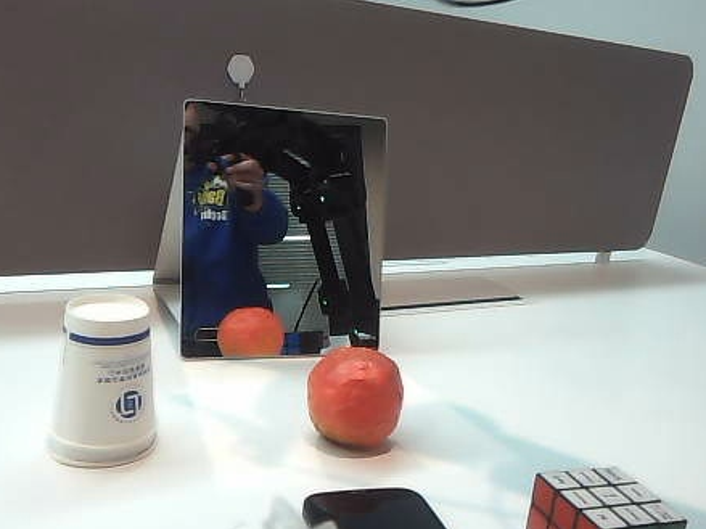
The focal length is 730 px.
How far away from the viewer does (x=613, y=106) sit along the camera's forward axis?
114.1cm

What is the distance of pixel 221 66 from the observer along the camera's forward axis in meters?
0.797

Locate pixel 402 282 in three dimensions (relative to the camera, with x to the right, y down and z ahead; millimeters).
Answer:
(67, 24, 982)

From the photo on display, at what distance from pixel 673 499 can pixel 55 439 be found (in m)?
0.430

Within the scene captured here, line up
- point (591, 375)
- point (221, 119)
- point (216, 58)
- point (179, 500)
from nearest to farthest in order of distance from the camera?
point (179, 500) < point (221, 119) < point (591, 375) < point (216, 58)

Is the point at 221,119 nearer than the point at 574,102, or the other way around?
the point at 221,119

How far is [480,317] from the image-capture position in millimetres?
875

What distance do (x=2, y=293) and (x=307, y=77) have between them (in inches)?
16.24

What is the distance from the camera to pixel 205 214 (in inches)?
25.72

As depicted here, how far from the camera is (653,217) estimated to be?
4.218 feet

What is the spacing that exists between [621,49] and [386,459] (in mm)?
829

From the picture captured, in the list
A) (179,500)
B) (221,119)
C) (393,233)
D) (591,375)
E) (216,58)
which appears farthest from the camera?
(393,233)

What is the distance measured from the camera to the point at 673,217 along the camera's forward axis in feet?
5.046

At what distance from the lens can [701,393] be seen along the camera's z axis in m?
0.732

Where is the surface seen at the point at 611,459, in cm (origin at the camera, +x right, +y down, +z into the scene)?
(20.1, 15.2, 57.4)

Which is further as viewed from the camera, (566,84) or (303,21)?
(566,84)

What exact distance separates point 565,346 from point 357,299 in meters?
0.257

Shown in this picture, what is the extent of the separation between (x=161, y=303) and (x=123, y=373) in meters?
0.331

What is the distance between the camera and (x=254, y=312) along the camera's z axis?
0.674 metres

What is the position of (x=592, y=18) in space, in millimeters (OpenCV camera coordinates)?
(568, -584, 1779)

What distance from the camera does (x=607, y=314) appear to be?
0.956 meters

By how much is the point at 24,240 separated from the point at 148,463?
0.366 m
